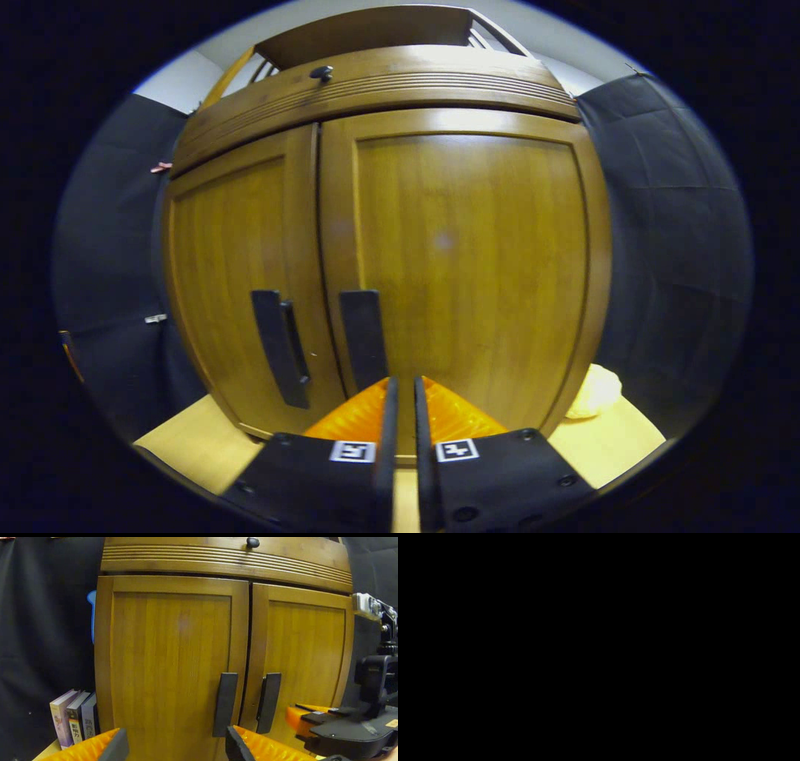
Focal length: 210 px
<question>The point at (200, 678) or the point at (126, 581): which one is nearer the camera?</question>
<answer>The point at (126, 581).</answer>
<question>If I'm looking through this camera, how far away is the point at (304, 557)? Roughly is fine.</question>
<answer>Around 36 cm.</answer>
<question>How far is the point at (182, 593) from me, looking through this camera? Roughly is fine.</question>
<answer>Around 35 cm.</answer>
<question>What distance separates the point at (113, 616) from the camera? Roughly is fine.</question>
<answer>Around 34 cm.</answer>
